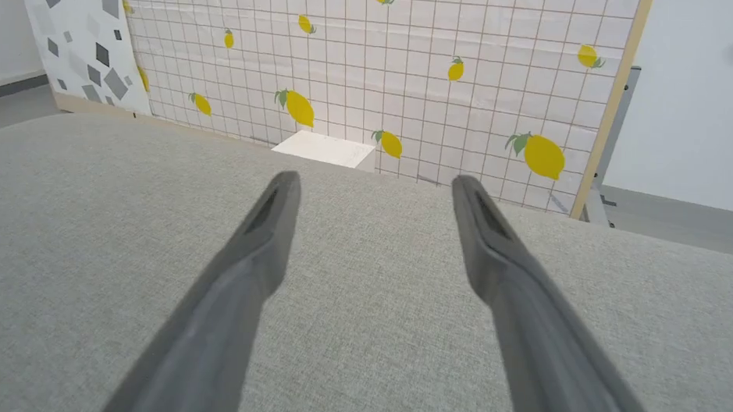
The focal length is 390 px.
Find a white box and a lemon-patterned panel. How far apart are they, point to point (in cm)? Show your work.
White box: at (324, 149), depth ~ 94.2 cm
Lemon-patterned panel: at (410, 27), depth ~ 80.8 cm
Difference in the image plane ~ 32.0 cm
Depth difference = 94.2 - 80.8 = 13.4 cm
Straight-line distance = sqrt(difference in the image plane**2 + depth difference**2) = sqrt(32.0**2 + 13.4**2) = 34.7 cm
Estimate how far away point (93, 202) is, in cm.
32.5
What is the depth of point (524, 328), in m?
0.068
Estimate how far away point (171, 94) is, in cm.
118.6
